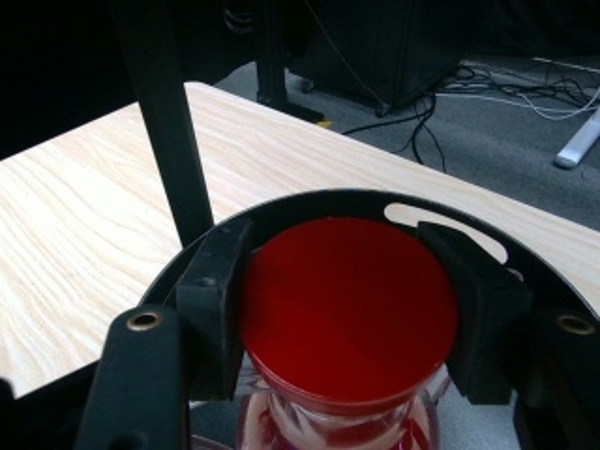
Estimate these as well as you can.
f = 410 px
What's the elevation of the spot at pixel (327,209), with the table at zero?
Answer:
around 2.7 cm
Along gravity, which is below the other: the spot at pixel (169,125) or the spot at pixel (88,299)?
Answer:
the spot at pixel (88,299)
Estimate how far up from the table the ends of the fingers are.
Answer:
around 14.6 cm
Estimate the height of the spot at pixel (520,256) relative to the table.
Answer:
around 3.4 cm
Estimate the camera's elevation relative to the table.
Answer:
around 22.7 cm
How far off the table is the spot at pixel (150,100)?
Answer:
around 14.1 cm
